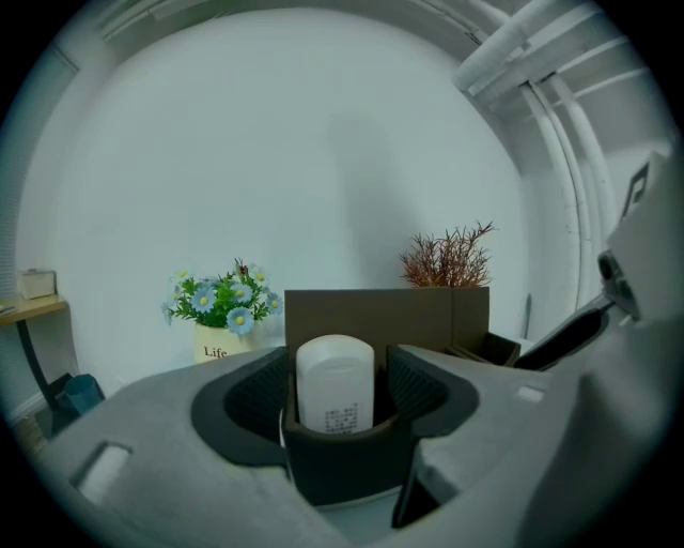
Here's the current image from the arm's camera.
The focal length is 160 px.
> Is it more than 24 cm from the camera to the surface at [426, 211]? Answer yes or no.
yes
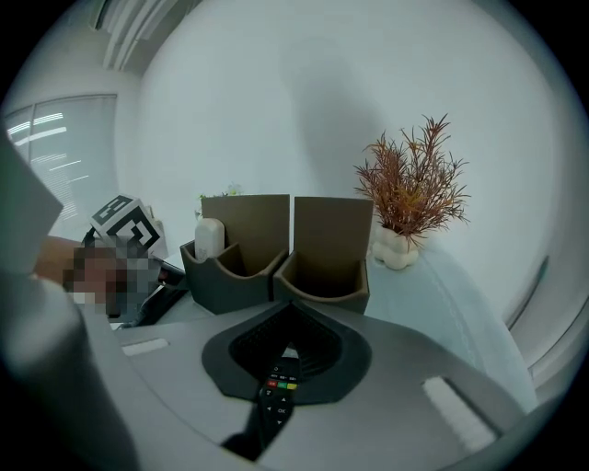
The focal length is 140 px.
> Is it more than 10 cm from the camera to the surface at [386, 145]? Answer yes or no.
yes
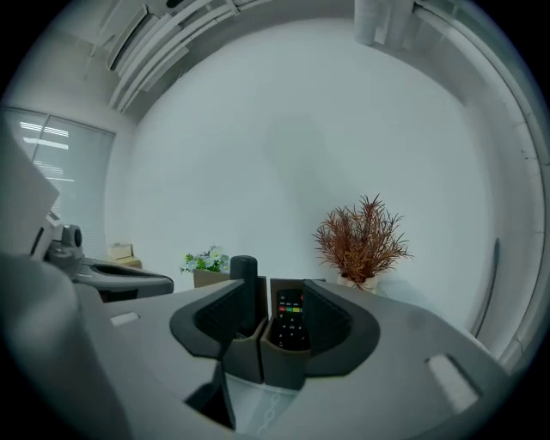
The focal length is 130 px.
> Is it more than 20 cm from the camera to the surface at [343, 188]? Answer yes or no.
yes
